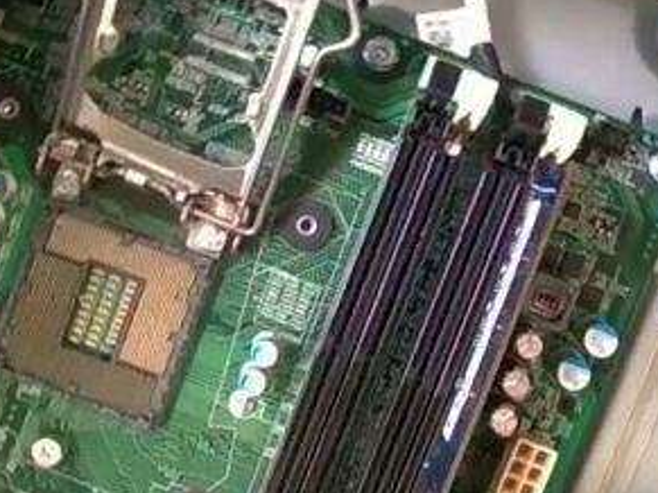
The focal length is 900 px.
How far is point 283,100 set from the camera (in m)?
0.189

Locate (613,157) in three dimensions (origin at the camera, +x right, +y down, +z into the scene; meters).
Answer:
(0.067, -0.021, 0.207)

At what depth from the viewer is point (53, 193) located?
21.3 cm

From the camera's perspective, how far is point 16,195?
0.214m

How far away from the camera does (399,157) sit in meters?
0.205

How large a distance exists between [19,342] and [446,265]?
10.2cm

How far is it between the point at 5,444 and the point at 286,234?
85 mm

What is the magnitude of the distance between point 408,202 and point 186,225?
5.2cm

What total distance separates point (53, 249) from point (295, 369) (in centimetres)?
6.3

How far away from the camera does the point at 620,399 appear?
22.3cm

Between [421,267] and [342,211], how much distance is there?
0.91 inches

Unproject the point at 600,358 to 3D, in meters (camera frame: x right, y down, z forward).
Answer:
(0.065, 0.027, 0.212)

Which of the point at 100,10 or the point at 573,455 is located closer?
the point at 100,10

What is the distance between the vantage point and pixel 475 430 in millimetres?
206

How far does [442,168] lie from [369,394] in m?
0.055

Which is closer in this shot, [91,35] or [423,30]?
[91,35]

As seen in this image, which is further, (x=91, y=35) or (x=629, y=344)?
(x=629, y=344)

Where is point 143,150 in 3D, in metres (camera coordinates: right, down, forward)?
(-0.042, -0.022, 0.206)

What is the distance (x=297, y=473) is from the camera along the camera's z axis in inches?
8.26

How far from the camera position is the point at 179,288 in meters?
0.212

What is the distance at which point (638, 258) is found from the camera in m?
0.210
